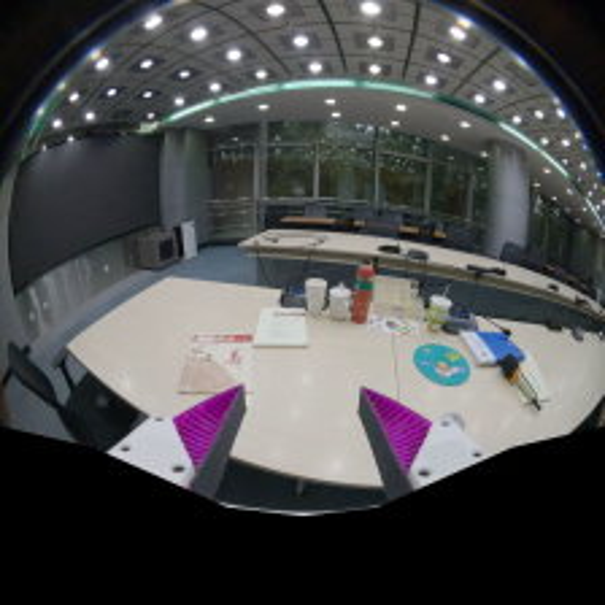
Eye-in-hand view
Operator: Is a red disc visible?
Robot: no
Operator: Need to know how much deeper the point at (428,176) is than the point at (144,406).
Robot: 3.93 m, approximately.
Operator: Locate a pale table and estimate the distance from the camera (m). Not visible? Then just say "null".
Robot: (298,379), 0.63 m
Operator: When you look at this picture and think about how far things are from the camera, which would you say is nearer, the point at (422,225) or the point at (368,241)?
Robot: I'd say the point at (368,241).
